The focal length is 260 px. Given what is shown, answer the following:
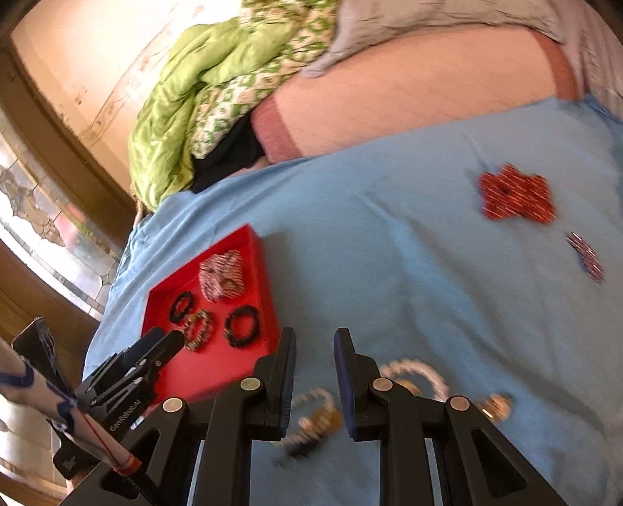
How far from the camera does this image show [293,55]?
16.26 inches

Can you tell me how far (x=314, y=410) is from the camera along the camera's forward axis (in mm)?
192

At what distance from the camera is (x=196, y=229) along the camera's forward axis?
527 millimetres

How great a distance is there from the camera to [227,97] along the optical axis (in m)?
0.495

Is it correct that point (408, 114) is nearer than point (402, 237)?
No

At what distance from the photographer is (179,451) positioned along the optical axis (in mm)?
48

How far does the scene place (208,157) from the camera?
2.032ft

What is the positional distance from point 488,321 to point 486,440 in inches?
6.23

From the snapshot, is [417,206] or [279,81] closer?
[417,206]

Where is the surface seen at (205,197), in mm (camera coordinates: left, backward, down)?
(247, -553, -131)

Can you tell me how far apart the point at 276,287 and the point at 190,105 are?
58.9cm

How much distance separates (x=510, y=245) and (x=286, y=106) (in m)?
0.486

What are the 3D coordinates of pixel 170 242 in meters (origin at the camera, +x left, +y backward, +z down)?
(0.326, -0.528, -0.028)

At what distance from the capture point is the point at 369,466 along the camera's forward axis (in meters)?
0.138

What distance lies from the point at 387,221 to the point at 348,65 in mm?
355

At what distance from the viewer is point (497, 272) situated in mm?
191

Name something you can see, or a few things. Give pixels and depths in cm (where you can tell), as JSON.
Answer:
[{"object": "small red clip", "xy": [585, 256]}, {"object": "red scrunchie", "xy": [515, 198], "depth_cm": 19.2}, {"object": "stained-glass window", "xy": [35, 227]}, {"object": "red tray", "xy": [184, 377], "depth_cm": 27.8}, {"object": "black beaded tie", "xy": [242, 327]}, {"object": "plaid scrunchie", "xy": [222, 275], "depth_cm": 32.9}]

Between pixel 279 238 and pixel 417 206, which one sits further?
pixel 279 238
